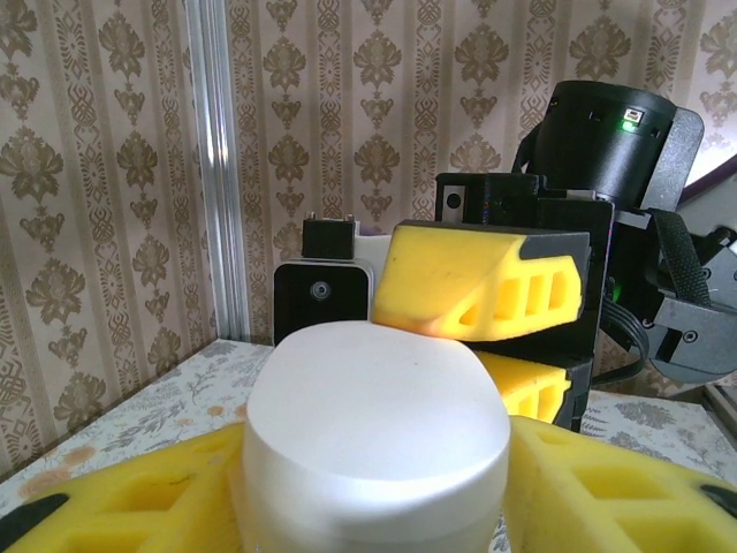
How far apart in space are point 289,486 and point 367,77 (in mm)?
644

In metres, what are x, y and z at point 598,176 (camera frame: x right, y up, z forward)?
(0.104, 0.046, 0.205)

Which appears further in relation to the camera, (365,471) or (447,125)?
(447,125)

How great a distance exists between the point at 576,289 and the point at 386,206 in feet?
1.817

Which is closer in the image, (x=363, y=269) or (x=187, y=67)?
(x=363, y=269)

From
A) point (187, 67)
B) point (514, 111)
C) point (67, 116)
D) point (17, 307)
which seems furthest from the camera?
point (187, 67)

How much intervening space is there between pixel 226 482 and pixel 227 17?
2.447 ft

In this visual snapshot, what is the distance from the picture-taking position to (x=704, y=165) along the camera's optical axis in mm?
541

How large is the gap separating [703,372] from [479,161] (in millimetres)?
446

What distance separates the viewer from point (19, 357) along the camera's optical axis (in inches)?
17.80

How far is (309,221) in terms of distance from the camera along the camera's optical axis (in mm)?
198

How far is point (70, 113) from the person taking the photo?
48.6 centimetres

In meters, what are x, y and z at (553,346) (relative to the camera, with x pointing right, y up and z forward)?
(0.061, -0.023, 0.151)

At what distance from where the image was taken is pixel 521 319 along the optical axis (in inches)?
4.37

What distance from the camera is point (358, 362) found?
79mm

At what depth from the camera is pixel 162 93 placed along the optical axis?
2.007ft

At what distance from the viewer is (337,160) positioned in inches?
26.41

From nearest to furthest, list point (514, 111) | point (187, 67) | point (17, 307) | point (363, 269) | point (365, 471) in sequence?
point (365, 471)
point (363, 269)
point (17, 307)
point (514, 111)
point (187, 67)

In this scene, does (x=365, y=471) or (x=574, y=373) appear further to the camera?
(x=574, y=373)

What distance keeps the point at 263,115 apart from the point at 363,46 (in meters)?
0.183

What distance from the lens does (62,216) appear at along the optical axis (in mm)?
488

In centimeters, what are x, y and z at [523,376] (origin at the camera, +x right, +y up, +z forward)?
(4.2, -2.7, 12.3)

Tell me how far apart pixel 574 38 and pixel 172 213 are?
585 millimetres
